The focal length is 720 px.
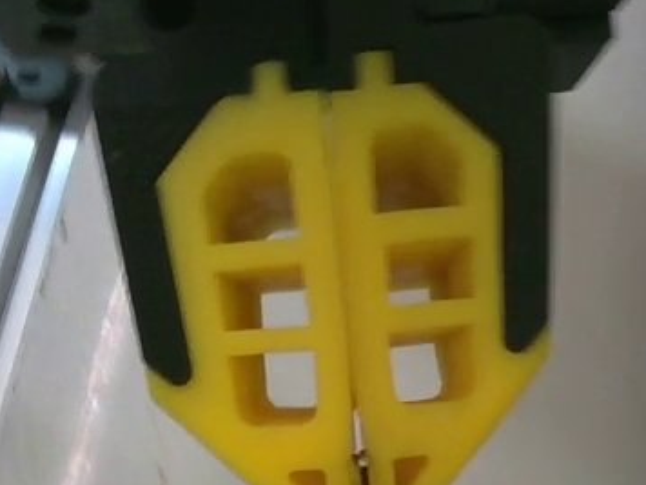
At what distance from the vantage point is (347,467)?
8.7 cm

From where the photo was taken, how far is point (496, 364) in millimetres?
86

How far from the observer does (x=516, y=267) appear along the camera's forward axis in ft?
0.278

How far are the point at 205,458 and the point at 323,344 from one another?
7.96 inches

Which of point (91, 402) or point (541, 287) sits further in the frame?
point (91, 402)

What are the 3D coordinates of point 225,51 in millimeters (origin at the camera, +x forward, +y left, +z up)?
(84, 11, 22)

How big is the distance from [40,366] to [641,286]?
251 mm

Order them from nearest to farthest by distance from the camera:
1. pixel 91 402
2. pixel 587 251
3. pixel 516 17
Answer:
pixel 516 17 → pixel 91 402 → pixel 587 251

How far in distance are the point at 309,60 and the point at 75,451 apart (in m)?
0.232

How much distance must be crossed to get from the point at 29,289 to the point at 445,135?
0.845ft

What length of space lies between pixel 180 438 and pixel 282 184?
0.206m

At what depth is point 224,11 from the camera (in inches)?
3.35

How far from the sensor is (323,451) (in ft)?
0.285

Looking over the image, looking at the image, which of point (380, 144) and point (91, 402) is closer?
point (380, 144)

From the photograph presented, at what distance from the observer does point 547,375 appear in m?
0.282

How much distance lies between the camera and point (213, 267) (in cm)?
8.4

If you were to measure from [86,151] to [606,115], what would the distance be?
0.238m

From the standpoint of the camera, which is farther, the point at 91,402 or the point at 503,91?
the point at 91,402

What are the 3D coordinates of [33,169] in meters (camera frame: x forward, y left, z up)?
(0.323, 0.127, 0.031)

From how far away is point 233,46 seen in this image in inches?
3.33

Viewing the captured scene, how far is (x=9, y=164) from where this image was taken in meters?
0.324

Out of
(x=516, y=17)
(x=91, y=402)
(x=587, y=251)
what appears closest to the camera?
(x=516, y=17)

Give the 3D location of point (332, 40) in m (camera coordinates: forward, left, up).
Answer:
(0.082, -0.001, 0.022)
